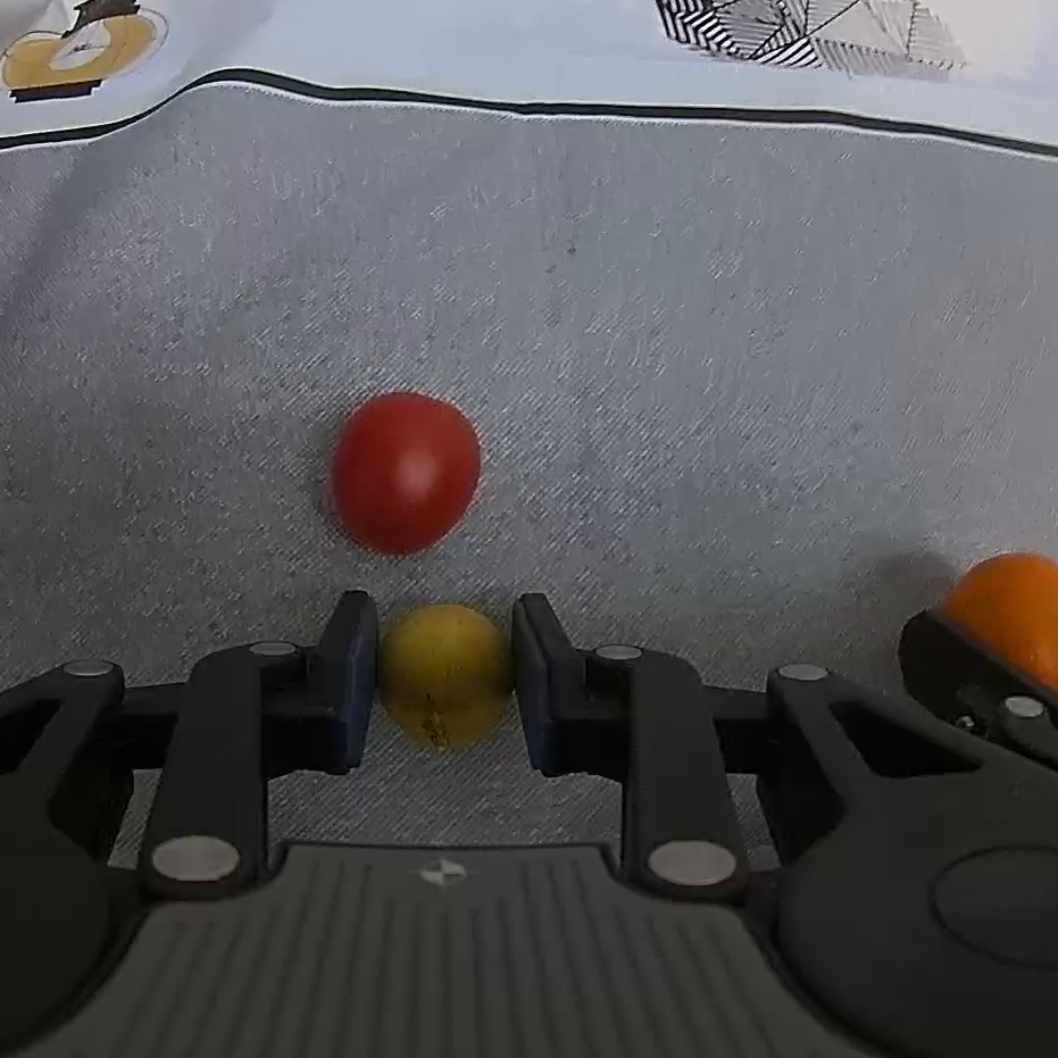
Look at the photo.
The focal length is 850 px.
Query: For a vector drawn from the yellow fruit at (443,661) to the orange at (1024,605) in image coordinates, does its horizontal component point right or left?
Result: right
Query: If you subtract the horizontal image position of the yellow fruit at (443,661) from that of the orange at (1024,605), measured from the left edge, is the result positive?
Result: yes
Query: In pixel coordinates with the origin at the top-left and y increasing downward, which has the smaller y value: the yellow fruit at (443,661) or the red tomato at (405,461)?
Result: the red tomato
